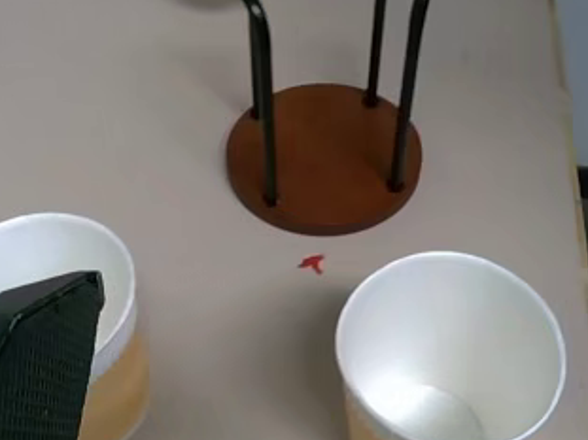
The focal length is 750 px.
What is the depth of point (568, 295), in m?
0.348
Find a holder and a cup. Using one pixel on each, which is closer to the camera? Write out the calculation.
Holder: pixel (343, 172), depth ≈ 38.6 cm
Cup: pixel (449, 342), depth ≈ 28.8 cm
Depths: 28.8 < 38.6
Answer: cup
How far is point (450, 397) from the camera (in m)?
0.312
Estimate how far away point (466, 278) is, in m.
0.266
